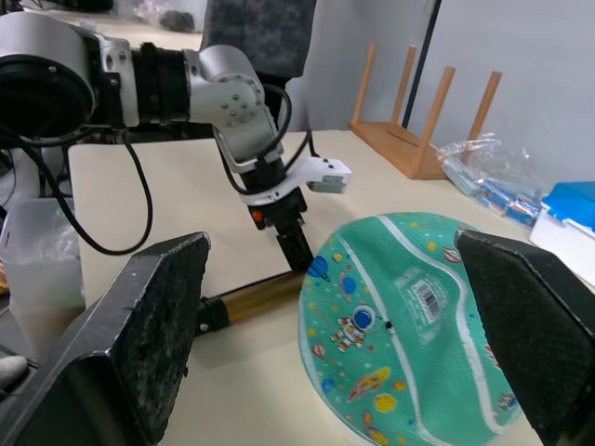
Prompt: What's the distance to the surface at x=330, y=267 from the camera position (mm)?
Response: 291 mm

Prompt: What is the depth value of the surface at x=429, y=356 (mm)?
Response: 233 mm

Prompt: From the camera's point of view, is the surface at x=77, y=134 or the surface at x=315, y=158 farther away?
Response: the surface at x=315, y=158

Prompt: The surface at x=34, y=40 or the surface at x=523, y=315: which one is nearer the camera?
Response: the surface at x=523, y=315

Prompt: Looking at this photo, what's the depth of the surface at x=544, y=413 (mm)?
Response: 67 mm

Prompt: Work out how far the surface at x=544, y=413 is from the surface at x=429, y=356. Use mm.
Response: 177 mm

